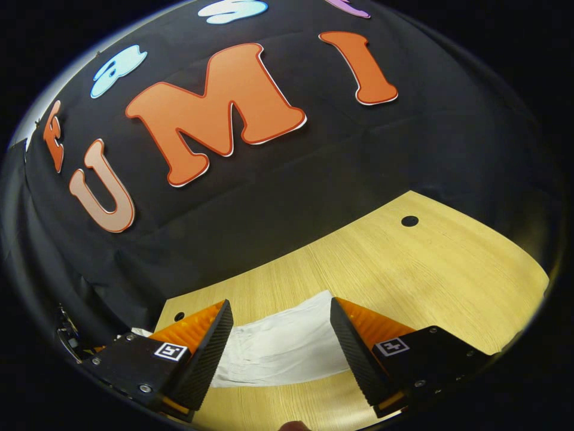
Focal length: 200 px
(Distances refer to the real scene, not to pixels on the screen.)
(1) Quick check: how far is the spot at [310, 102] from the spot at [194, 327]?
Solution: roughly 48.0 centimetres
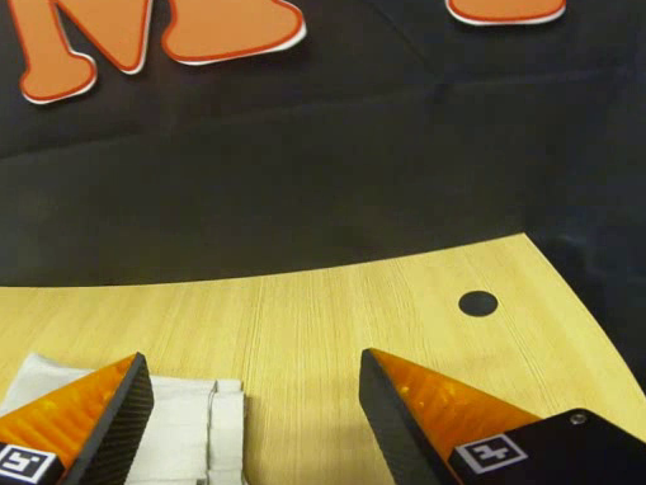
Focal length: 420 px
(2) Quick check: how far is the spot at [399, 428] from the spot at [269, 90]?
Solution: roughly 40.0 centimetres
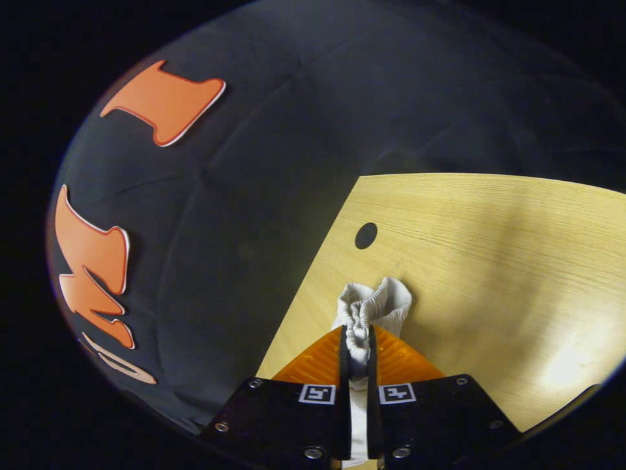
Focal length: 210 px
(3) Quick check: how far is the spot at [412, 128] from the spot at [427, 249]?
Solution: roughly 38.8 centimetres
